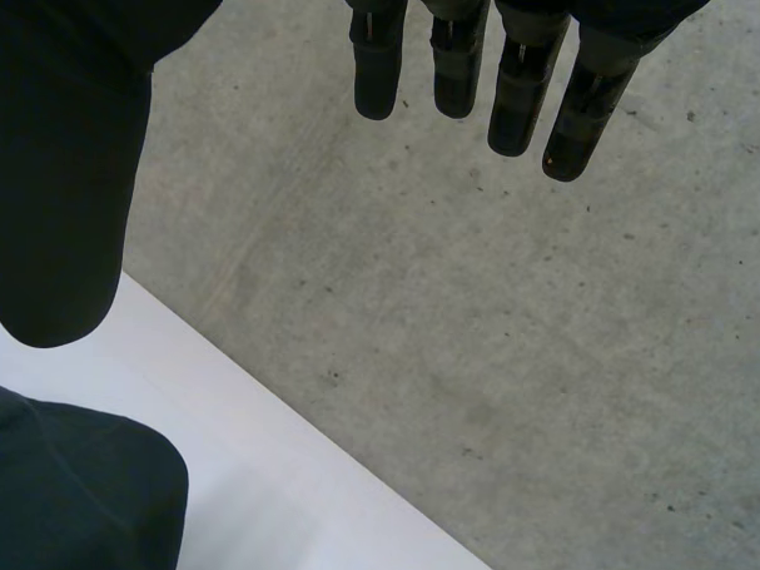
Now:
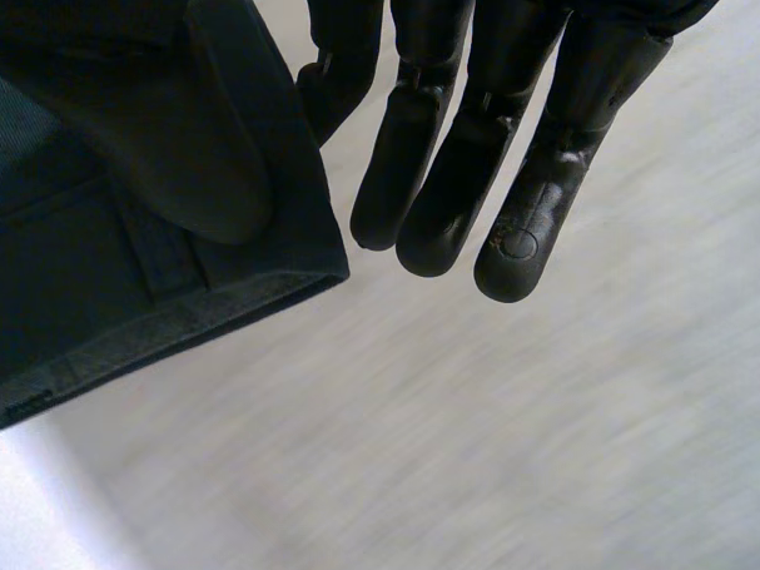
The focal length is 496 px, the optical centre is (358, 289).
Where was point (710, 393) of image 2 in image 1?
out of view
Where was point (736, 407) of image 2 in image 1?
out of view
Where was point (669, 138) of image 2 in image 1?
out of view
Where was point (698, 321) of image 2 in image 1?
out of view
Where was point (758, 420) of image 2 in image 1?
out of view
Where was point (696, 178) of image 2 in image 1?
out of view
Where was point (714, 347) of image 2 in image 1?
out of view
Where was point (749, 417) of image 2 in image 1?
out of view
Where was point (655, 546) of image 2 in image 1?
out of view
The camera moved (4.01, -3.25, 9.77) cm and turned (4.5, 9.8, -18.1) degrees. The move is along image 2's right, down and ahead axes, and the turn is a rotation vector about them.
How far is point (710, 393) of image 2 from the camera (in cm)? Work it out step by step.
In image 1: out of view, so can't triangulate
Depth ≈ 44.8 cm
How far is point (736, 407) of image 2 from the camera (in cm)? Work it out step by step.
In image 1: out of view, so can't triangulate
Depth ≈ 45.0 cm
